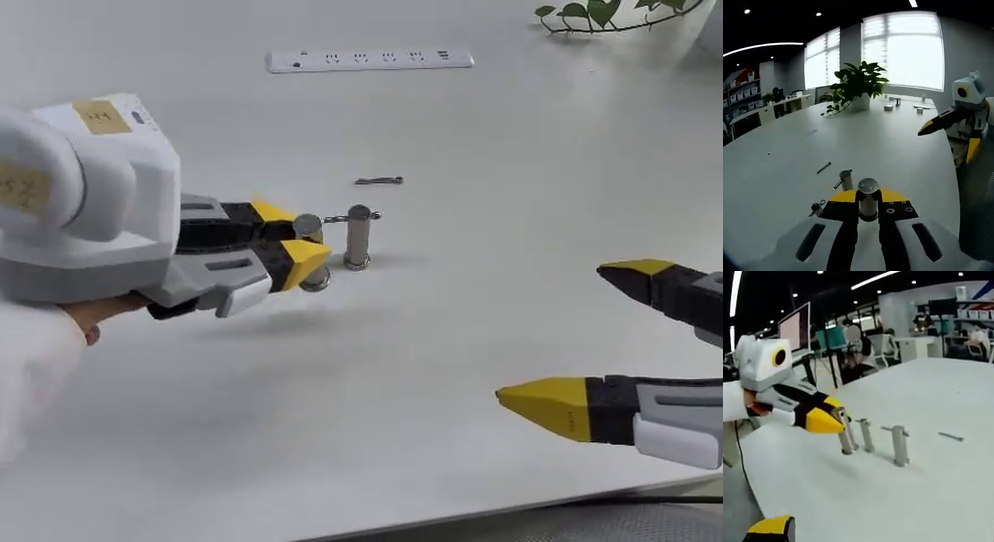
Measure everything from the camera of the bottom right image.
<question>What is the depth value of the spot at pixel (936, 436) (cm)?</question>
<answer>approx. 34.0 cm</answer>
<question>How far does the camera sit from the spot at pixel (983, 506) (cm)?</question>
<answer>approx. 17.1 cm</answer>
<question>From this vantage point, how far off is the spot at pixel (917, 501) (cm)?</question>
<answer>approx. 21.2 cm</answer>
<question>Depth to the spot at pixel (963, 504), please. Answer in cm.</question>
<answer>approx. 18.5 cm</answer>
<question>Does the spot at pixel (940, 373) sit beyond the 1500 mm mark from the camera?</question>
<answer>no</answer>
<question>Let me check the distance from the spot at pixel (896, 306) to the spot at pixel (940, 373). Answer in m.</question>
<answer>approx. 5.823 m</answer>
